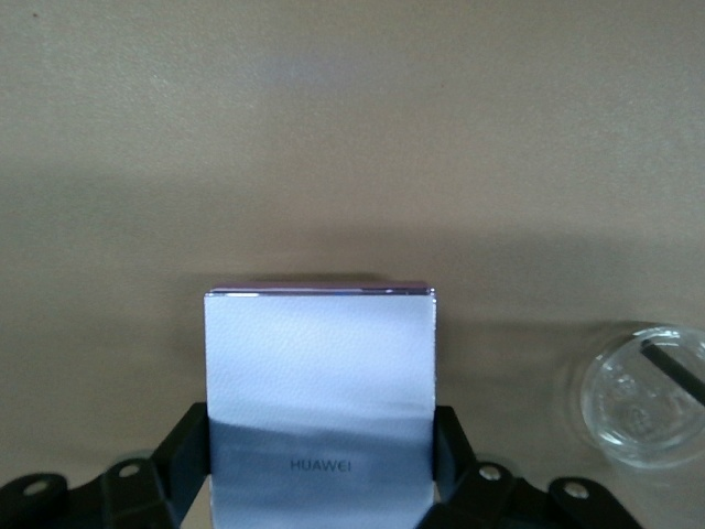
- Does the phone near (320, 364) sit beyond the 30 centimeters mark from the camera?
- nope
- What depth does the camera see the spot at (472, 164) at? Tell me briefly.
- I'd say 15.6 centimeters.
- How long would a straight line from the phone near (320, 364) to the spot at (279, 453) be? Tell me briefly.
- Looks like 3.3 centimeters.
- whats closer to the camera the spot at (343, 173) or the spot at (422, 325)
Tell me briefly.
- The nearer one is the spot at (422, 325).
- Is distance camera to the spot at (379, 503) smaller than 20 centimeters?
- yep
